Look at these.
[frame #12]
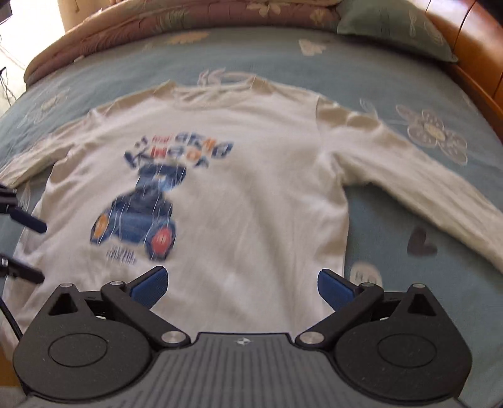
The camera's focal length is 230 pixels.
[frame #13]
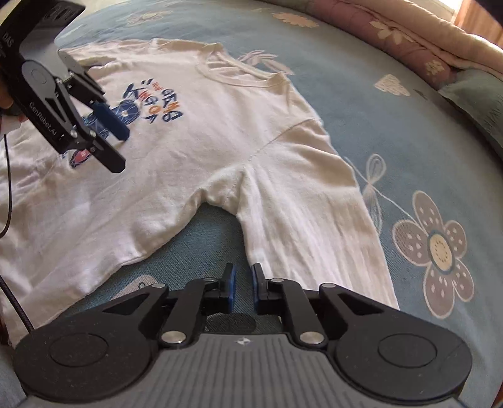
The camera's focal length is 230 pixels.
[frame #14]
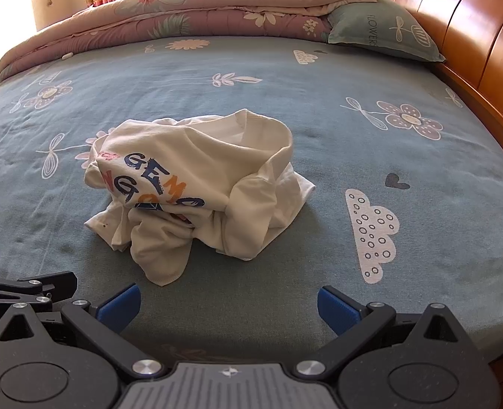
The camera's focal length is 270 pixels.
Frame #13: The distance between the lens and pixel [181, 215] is 197 millimetres.
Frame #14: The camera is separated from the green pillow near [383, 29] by 722 millimetres.
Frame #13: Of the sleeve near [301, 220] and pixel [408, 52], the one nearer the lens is the sleeve near [301, 220].
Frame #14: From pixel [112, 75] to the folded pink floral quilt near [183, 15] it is 441 millimetres.
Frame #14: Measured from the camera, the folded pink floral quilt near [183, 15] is 852 millimetres away.
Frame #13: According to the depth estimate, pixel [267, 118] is 264 millimetres from the camera.
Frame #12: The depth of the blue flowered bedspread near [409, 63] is 370 millimetres.
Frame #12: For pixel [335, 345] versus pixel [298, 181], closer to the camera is pixel [335, 345].
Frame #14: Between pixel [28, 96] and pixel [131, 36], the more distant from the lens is pixel [131, 36].
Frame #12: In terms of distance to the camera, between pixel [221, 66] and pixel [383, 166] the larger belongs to pixel [221, 66].
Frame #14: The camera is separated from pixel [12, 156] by 403 millimetres.
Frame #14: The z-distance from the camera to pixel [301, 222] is 315 millimetres.
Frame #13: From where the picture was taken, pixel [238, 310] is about 171 millimetres away.
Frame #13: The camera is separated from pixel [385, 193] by 235 millimetres.
